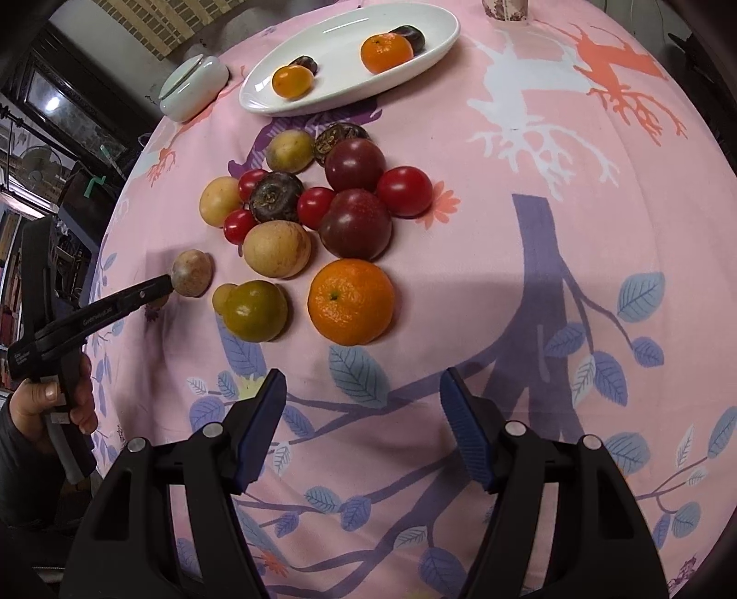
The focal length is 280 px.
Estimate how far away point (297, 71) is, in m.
0.202
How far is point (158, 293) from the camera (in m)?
0.204
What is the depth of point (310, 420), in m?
0.157
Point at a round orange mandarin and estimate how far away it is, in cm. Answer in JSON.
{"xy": [351, 300], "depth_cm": 13.1}
